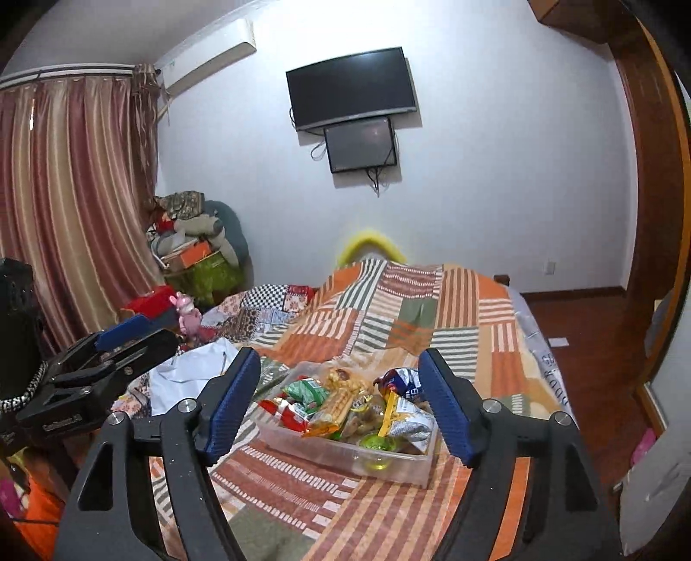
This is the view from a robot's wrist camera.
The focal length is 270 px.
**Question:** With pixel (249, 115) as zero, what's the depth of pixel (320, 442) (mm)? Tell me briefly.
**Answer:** Looks like -1185 mm.

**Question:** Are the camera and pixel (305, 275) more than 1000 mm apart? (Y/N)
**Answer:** Y

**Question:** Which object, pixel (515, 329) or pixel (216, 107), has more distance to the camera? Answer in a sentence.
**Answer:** The more distant is pixel (216, 107).

